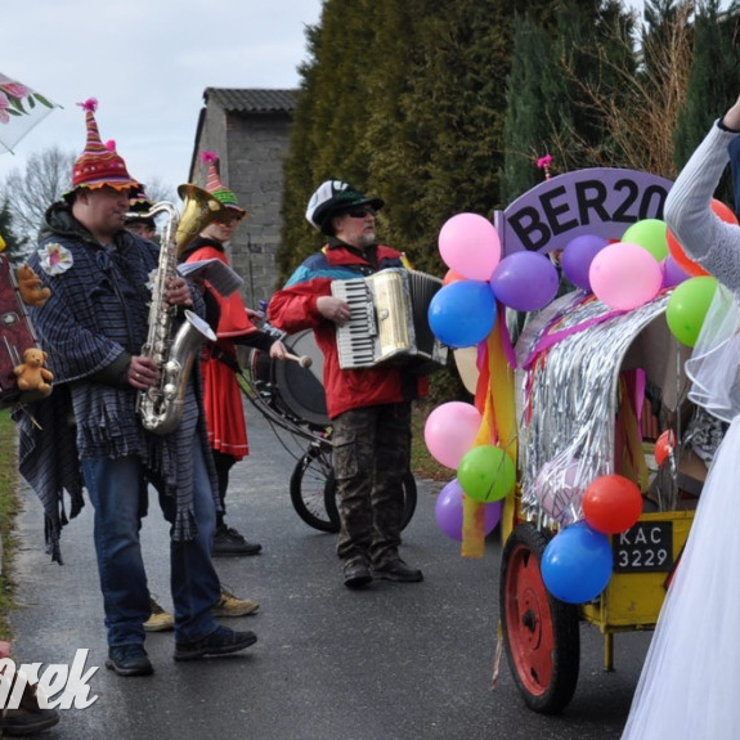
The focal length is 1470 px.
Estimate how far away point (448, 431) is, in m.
6.25
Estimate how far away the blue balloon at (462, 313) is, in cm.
578.5
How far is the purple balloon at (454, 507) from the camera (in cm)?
623.4
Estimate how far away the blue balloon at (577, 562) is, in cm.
505.9
